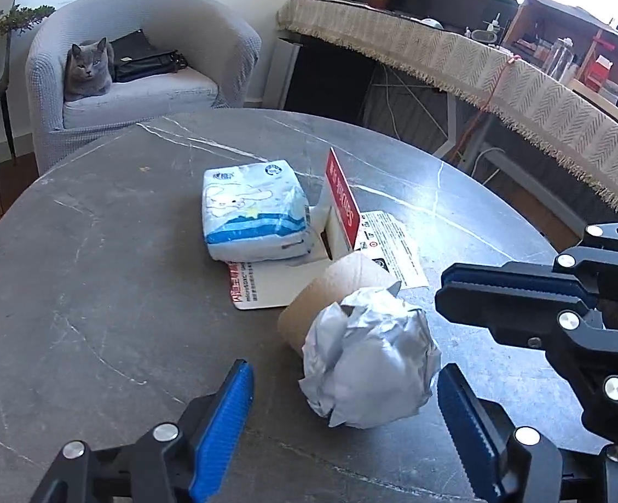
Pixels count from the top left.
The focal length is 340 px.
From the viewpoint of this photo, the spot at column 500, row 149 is 101 cm away.
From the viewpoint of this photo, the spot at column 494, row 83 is 71 cm away.
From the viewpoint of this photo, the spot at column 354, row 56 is 142 cm away.
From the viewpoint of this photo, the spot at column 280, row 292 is 17 cm away.
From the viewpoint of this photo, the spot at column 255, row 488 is 10 cm away.
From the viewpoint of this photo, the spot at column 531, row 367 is 16 cm away.
